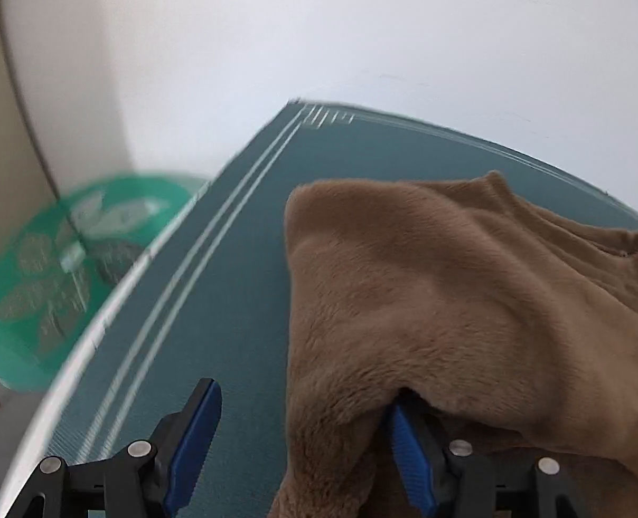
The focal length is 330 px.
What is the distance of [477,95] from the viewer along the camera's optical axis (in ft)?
1.313

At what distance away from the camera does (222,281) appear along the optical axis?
0.193 meters

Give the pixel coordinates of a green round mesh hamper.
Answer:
(68,278)

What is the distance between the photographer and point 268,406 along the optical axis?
0.139m

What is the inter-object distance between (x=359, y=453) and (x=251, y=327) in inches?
3.79

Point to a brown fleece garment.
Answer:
(464, 309)

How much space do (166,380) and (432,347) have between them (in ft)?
0.418

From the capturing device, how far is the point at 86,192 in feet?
1.805

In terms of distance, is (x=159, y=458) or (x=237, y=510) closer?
(x=159, y=458)

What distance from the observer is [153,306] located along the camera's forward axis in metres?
0.176

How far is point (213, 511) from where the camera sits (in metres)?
0.100

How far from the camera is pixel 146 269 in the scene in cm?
19.7

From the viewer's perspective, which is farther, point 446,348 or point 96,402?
point 96,402

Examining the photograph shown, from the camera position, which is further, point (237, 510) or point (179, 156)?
point (179, 156)

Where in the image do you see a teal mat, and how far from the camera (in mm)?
(221, 309), 178 mm

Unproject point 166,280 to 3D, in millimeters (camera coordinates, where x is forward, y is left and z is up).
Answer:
(191, 97, -12)

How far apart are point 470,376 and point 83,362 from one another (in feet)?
0.633

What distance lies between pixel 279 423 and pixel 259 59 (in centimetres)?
49.0

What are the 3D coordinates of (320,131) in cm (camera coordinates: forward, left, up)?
(37.0, -0.4, 15.4)

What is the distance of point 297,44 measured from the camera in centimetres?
40.3
